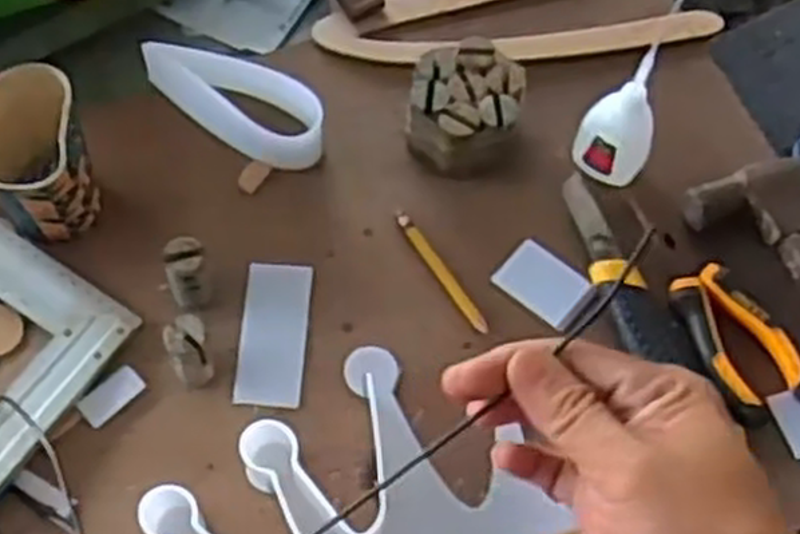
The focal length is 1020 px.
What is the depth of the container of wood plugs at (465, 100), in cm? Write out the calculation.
Edges: (465, 42), (465, 177)
Physical span across the view ≈ 8.7 cm
Apparent span = 177 - 42 = 135 px
Distance = focal length × physical span / apparent span = 1020 × 8.7 / 135 = 65.7 cm
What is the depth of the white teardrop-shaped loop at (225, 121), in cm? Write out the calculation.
Edges: (145, 66), (324, 138)
Physical span across the view ≈ 12.8 cm
Apparent span = √((324 - 145)² + (138 - 66)²) = 193 px
Distance = focal length × physical span / apparent span = 1020 × 12.8 / 193 = 67.6 cm
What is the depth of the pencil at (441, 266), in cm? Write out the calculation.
Edges: (397, 213), (487, 335)
Physical span across the view ≈ 9.4 cm
Apparent span = √((487 - 397)² + (335 - 213)²) = 152 px
Distance = focal length × physical span / apparent span = 1020 × 9.4 / 152 = 63.1 cm
